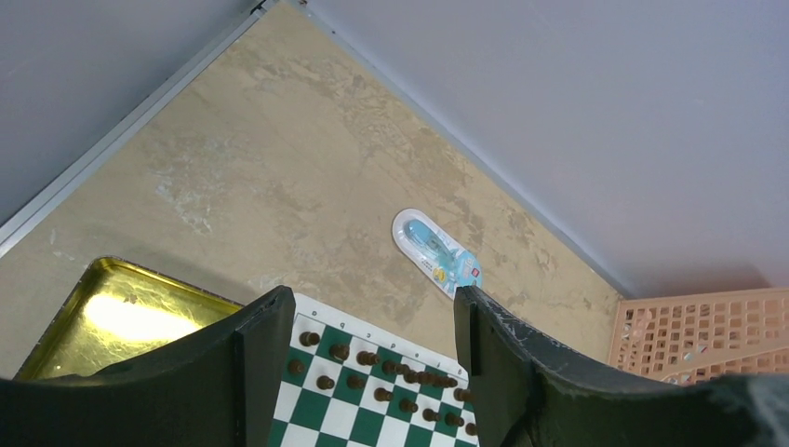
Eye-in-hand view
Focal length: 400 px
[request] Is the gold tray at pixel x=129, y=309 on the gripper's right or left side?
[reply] That's left.
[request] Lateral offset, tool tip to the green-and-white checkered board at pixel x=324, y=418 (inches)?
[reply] I'd say 3.1in left.
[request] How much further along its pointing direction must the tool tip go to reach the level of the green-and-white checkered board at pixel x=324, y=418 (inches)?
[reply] It's 2.4in.
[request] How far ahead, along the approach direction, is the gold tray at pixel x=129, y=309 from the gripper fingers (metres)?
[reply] The gold tray at pixel x=129, y=309 is 0.116m ahead.
